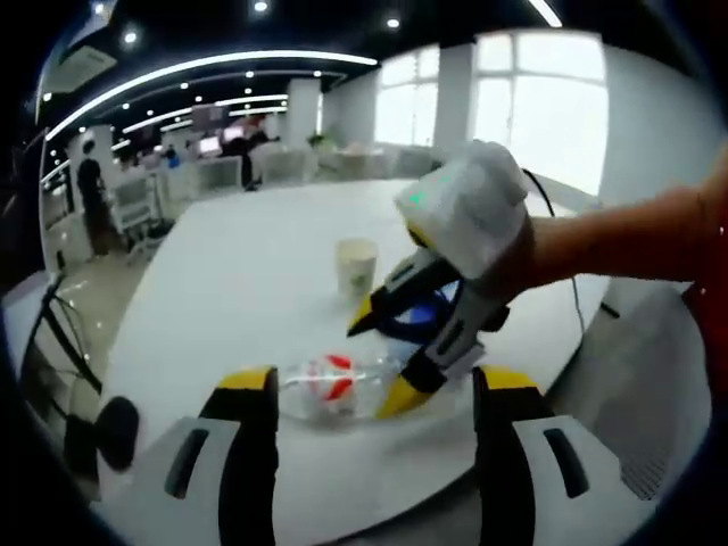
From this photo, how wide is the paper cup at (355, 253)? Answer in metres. That'd be about 0.051 m.
